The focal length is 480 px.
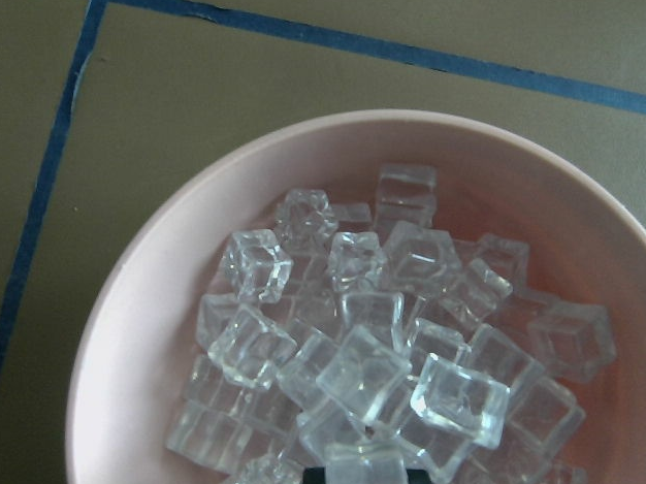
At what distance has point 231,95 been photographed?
25.9 cm

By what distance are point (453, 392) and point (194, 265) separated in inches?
4.26

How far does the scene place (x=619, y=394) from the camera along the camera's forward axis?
17.8cm

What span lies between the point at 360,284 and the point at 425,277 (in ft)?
0.085

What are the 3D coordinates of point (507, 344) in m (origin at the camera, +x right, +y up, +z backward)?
(0.070, -0.039, -0.182)

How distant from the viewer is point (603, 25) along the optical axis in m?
0.254

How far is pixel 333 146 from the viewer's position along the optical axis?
0.166 m

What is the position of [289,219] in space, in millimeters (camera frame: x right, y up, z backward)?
(-14, 9, -198)

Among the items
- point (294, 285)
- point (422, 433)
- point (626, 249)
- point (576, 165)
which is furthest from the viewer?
point (576, 165)

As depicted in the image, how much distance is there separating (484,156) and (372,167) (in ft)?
0.142

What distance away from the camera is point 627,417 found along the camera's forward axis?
17.5 cm

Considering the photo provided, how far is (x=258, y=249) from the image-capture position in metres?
0.196

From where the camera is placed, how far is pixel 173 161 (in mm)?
257

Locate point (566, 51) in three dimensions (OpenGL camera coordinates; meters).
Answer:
(0.130, 0.102, -0.253)

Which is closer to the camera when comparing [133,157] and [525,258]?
[525,258]

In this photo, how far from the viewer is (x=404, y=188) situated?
7.51 inches

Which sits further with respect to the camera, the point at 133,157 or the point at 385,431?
the point at 133,157

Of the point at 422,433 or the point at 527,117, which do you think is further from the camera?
the point at 527,117

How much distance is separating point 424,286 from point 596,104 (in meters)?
0.152

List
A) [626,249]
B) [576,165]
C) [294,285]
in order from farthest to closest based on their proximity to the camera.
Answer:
[576,165] → [294,285] → [626,249]

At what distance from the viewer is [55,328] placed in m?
0.252

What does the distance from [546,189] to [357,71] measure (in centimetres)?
13.3

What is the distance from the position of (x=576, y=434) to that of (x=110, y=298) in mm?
180
